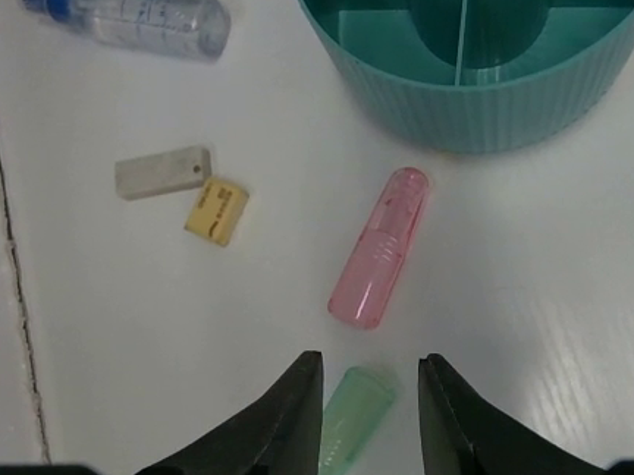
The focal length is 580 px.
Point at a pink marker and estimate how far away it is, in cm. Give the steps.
Position in the image: (370, 273)
Edge pixels: (349, 323), (412, 169)
Apparent size = sqrt((412 - 349)**2 + (323 - 169)**2) = 166 px
Actual size ~ 8.4 cm
Distance from the camera = focal length * actual size / apparent size = 580 * 8.4 / 166 = 29.3 cm
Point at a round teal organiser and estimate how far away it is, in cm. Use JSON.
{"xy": [477, 38], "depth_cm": 25.0}
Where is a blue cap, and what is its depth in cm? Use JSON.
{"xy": [40, 0], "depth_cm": 33.8}
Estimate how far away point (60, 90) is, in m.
0.352
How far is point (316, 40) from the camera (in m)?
0.320
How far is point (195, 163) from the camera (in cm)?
31.7
